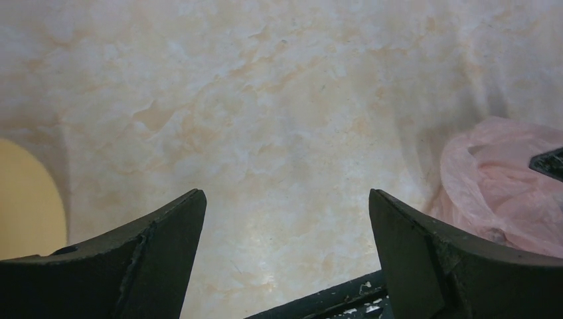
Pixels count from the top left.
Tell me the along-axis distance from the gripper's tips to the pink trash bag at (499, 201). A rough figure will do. ~10cm
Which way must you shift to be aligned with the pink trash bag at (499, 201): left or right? Right
